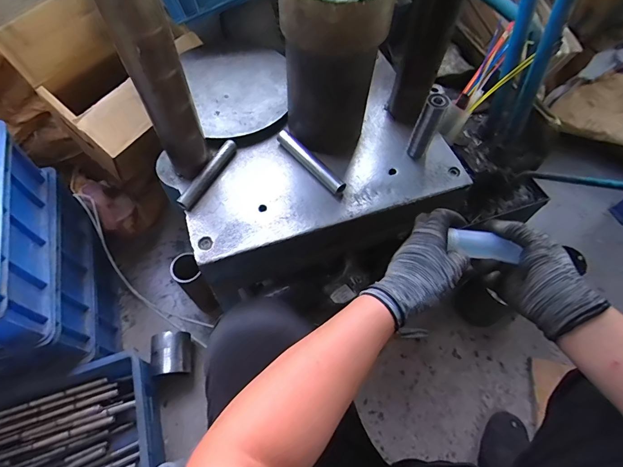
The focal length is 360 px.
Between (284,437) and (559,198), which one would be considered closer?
(284,437)

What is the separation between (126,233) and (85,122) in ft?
1.280

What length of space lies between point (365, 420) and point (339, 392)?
1.769 feet

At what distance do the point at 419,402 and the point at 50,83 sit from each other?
1.025 m

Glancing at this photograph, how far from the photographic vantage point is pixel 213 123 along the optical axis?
0.619 metres

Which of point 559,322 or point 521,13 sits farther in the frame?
point 521,13

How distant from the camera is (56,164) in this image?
0.912m

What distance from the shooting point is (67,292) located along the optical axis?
707mm

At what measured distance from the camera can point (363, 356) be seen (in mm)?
389

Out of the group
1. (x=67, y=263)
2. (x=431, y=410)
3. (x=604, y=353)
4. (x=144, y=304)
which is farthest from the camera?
(x=144, y=304)

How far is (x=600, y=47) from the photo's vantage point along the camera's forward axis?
4.238 ft

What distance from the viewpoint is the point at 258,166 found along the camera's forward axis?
1.973 ft

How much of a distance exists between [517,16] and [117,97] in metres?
0.713

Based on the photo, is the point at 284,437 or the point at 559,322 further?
the point at 559,322

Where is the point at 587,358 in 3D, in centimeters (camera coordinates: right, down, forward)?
(30.0, 13.6, 39.8)

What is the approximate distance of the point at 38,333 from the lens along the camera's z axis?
60.2 centimetres

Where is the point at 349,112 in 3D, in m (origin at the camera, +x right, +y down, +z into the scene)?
(0.060, -0.194, 0.576)

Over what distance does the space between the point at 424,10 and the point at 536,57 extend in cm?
22.1

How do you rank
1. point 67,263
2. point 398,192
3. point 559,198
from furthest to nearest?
point 559,198, point 67,263, point 398,192

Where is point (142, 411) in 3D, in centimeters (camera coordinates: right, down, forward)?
(-33.2, 34.9, 69.6)

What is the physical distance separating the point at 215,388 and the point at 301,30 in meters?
0.455

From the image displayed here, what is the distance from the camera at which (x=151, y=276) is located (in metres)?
1.000

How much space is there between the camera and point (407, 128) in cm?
65.9
